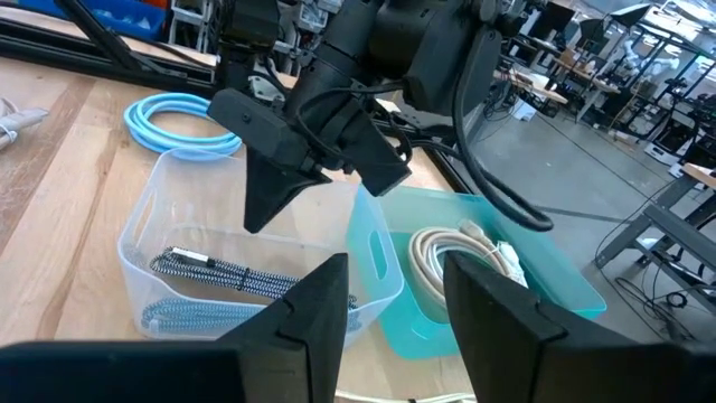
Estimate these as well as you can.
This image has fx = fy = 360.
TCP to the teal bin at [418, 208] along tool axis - 33.2 cm.
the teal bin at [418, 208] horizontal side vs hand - Right.
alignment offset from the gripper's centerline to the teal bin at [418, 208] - 6.4 cm right / 11.1 cm down.
